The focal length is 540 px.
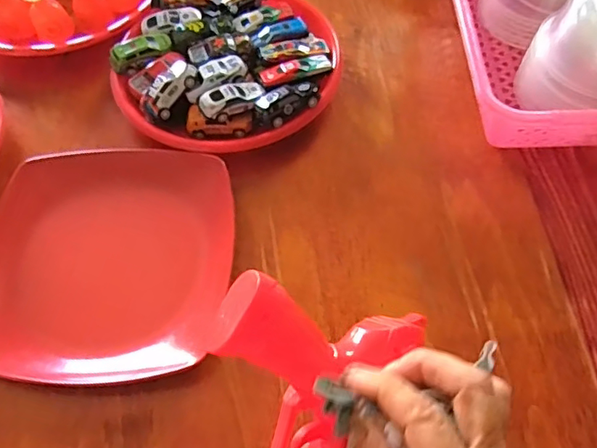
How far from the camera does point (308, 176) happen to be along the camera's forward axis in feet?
1.640

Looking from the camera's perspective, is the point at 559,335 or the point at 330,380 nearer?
the point at 330,380

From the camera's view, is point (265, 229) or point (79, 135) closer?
point (265, 229)

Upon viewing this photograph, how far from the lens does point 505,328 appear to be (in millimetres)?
425

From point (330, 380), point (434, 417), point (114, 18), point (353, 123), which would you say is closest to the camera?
point (434, 417)

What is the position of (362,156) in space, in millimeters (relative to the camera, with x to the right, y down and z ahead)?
(60, -64, 510)

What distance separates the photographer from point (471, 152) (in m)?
0.507

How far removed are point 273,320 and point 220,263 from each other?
0.197 m

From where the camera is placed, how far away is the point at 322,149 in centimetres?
51.5

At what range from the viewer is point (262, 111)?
491 millimetres

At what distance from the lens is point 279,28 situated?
547 mm

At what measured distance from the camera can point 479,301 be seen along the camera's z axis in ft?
1.428

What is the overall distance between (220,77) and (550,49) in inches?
11.94

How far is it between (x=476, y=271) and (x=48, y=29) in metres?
0.515

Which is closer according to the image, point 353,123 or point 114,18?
point 353,123

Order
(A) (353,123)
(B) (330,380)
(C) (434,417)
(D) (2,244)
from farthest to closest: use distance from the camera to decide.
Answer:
(A) (353,123)
(D) (2,244)
(B) (330,380)
(C) (434,417)

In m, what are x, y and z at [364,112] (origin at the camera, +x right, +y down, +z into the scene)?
(0.065, -0.111, 0.533)

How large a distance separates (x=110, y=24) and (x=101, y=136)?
144mm

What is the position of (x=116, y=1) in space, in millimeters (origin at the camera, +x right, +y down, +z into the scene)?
(-205, -251, 598)

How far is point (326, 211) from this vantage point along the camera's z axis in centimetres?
48.1

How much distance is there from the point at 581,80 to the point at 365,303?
27.6 cm

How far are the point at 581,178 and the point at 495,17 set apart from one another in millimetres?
203

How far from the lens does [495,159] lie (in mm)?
502
